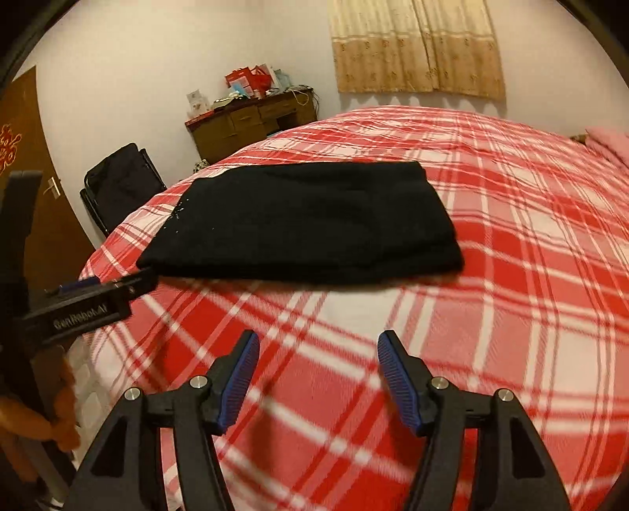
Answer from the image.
### Estimate how far from the lens the spot at pixel (266, 442) is. Report lengths in centimetres. Round it. Just the number.
10

### Which one is less deep in the scene, the spot at pixel (219, 190) or the spot at pixel (477, 132)?
spot at pixel (219, 190)

### Give me the depth of the spot at pixel (299, 146). Report lengths in centimetres. Round it. Just the number.
45

### How far does the spot at pixel (173, 260) lie from the point of view of this shot? Report lengths in centimetres. Round it. Just the number.
19

### How far is the spot at pixel (306, 62) away from the spot at pixel (477, 132)? Report lengths in centimetres. Round it. Just the number.
218

### Under 72 cm from the camera, the spot at pixel (306, 62)?
No.

